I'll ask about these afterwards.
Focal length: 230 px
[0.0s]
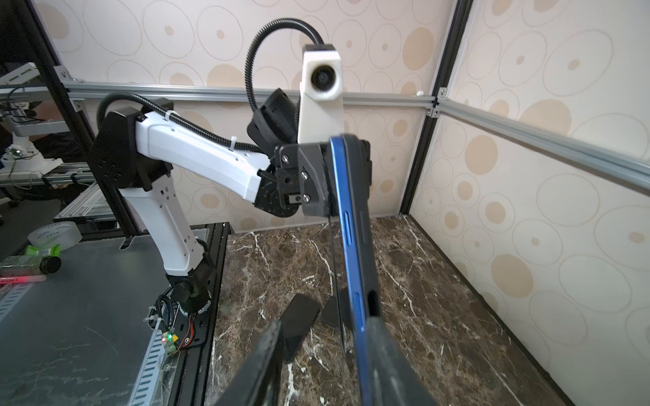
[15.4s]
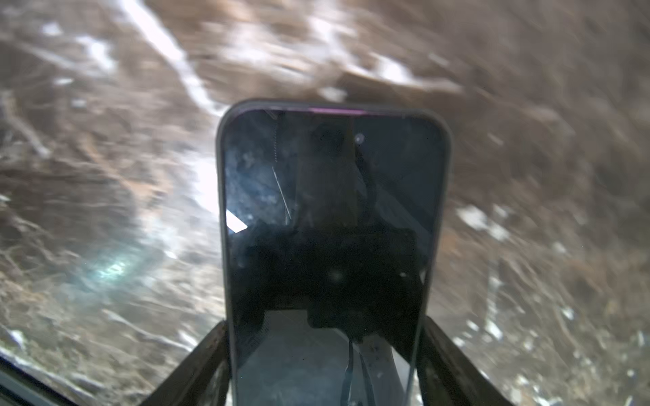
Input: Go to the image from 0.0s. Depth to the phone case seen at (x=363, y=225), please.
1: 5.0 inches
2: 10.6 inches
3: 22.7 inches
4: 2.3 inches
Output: 1
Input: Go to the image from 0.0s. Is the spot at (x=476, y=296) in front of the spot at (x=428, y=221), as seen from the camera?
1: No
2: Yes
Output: 2
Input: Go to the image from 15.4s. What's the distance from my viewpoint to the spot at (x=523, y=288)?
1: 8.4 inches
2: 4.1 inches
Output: 2
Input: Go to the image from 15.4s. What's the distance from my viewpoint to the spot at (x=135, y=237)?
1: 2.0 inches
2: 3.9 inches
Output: 2
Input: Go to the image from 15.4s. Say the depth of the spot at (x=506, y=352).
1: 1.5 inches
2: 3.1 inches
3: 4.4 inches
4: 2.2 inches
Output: 3
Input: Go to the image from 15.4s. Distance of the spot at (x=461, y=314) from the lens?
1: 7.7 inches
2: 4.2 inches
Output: 2
